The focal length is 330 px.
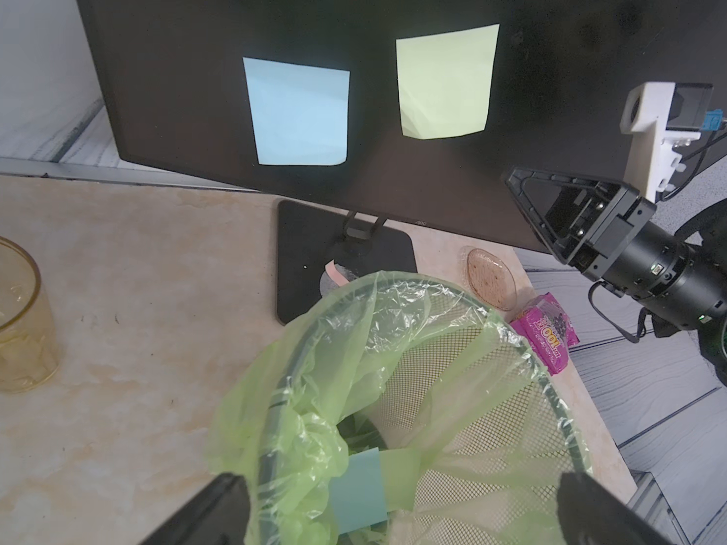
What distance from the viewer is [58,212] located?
0.401 meters

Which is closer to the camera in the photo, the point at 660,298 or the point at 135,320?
the point at 660,298

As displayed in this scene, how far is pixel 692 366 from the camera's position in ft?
1.970

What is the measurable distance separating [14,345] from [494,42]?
393mm

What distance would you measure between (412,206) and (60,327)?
14.98 inches

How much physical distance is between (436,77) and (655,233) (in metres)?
0.201

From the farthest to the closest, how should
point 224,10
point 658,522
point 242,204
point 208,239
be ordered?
point 658,522 → point 242,204 → point 208,239 → point 224,10

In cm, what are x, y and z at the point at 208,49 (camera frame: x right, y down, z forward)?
(-10.2, -14.0, 23.7)

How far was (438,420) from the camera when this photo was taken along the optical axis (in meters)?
0.310

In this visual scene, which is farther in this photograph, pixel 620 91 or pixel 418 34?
pixel 620 91

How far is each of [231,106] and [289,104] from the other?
45 mm

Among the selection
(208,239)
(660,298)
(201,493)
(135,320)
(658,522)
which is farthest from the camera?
(658,522)

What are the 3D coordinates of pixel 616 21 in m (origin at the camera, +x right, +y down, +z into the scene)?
(0.187, -0.173, 0.237)

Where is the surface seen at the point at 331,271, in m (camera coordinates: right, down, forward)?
(-0.045, 0.001, 0.496)

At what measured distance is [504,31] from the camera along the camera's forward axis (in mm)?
238

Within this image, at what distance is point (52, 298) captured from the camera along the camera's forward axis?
1.182 feet

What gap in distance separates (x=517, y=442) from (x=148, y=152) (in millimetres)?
384

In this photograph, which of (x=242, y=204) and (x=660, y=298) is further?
(x=242, y=204)

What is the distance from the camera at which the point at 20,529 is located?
0.277 meters

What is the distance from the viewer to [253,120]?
0.922 ft

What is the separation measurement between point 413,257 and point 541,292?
17.74 inches

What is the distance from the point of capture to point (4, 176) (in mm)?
395

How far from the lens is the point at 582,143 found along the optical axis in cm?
32.7
